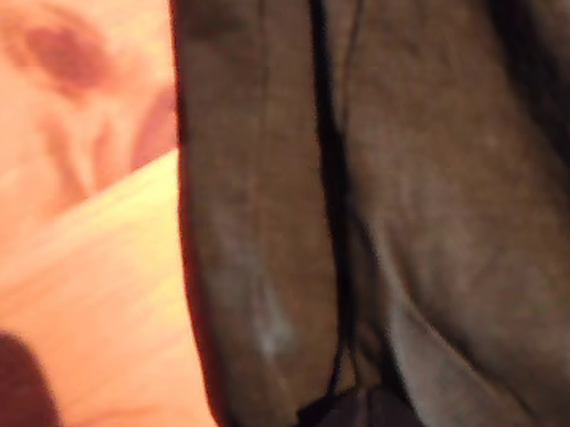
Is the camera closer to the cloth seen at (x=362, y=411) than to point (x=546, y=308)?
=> yes
